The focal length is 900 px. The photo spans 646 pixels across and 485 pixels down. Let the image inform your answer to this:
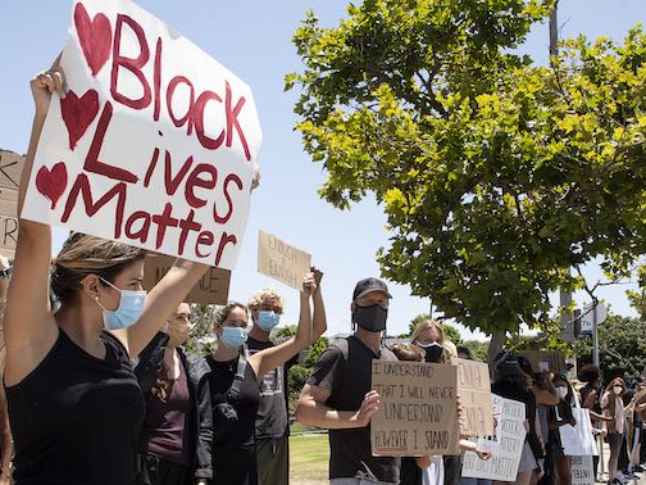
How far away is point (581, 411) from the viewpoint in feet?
35.6

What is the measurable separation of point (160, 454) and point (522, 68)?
8.15m

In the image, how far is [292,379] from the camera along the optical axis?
46.3 meters

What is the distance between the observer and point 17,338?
236 centimetres

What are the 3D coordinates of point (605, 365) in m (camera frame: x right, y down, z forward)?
(22.04, 9.55, 70.16)

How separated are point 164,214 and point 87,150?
0.42 meters

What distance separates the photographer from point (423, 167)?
10.2 meters

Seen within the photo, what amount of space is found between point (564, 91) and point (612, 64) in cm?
58

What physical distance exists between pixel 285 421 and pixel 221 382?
0.69 meters

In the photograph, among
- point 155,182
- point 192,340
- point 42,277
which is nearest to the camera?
point 42,277

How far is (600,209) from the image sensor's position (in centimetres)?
975

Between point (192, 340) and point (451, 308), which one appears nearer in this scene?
point (451, 308)

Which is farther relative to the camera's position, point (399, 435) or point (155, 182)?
point (399, 435)

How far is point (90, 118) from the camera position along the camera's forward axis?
8.68 feet

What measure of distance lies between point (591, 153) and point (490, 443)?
3378 millimetres

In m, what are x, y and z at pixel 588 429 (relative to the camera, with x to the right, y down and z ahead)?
(3.20, 2.24, 10.82)

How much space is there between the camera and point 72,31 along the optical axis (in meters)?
2.60

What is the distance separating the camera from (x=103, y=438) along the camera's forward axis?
2400 millimetres

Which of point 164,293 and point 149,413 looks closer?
point 164,293

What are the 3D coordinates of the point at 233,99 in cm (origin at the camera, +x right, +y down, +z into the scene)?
(-34, -54, 339)

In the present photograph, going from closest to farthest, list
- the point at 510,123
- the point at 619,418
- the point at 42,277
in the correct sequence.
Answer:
the point at 42,277, the point at 510,123, the point at 619,418

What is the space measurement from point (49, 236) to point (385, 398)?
2.96 meters

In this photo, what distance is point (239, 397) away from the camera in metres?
5.50
